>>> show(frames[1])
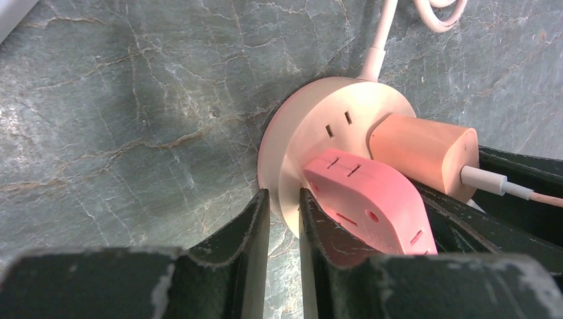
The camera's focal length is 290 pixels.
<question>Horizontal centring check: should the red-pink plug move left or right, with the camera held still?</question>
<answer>Left</answer>
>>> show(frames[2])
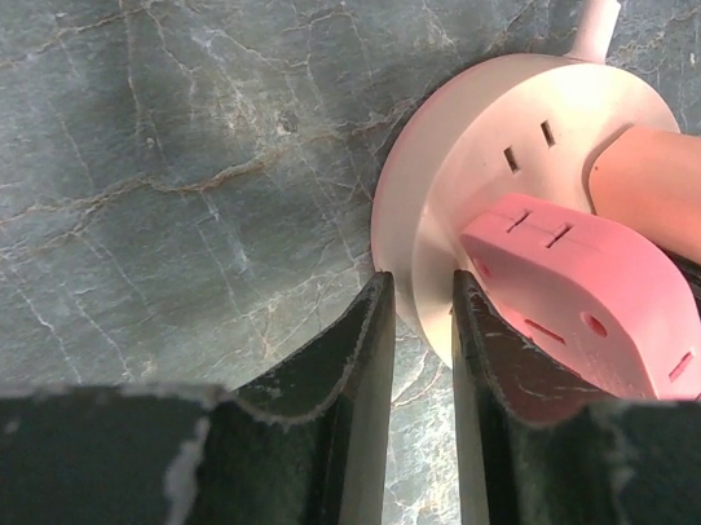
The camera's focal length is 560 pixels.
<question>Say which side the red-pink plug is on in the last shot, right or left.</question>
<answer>Right</answer>
